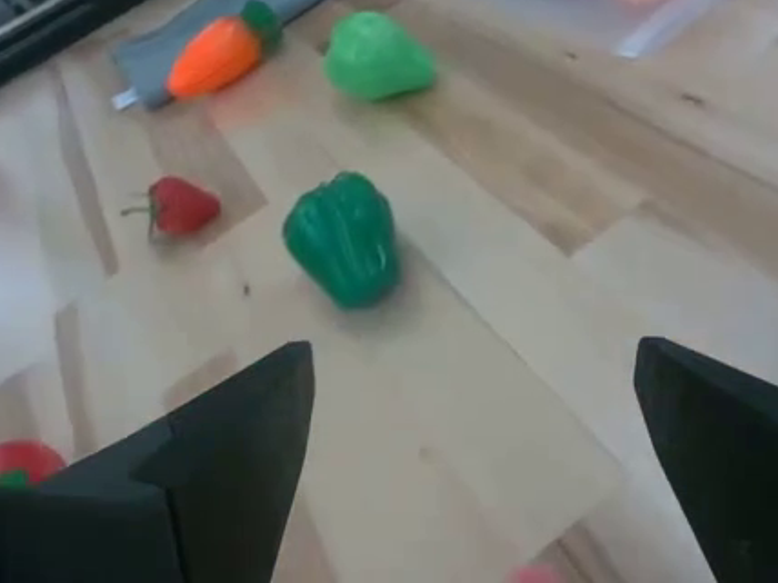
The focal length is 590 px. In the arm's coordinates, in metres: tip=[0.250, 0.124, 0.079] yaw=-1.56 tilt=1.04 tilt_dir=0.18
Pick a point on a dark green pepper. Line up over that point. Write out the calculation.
Dark green pepper: at (339, 222)
Where the gripper would land: (545, 509)
Offset right in the image ≈ -0.066 m
Offset up in the image ≈ 0.108 m
Image right, in the arm's axes = (cos(yaw), sin(yaw)) = (cos(-1.56), sin(-1.56)) = (0.011, -1.000)
Image up, in the arm's axes = (-sin(yaw), cos(yaw)) = (1.000, 0.011)
Move = offset right × image right + offset up × image up = -0.066 × (0.011, -1.000) + 0.108 × (1.000, 0.011) = (0.107, 0.067) m
New position = tip + move = (0.250, 0.124) + (0.107, 0.067) = (0.357, 0.191) m
Distance to move = √(0.107² + 0.067²) = 0.126 m
Lined up to begin with (within 0.02 m)? 0.126 ≥ 0.02, so no
